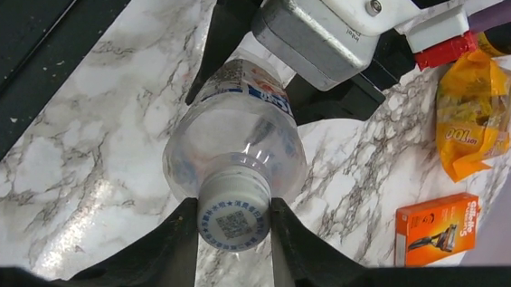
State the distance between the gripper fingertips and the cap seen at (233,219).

0.011 metres.

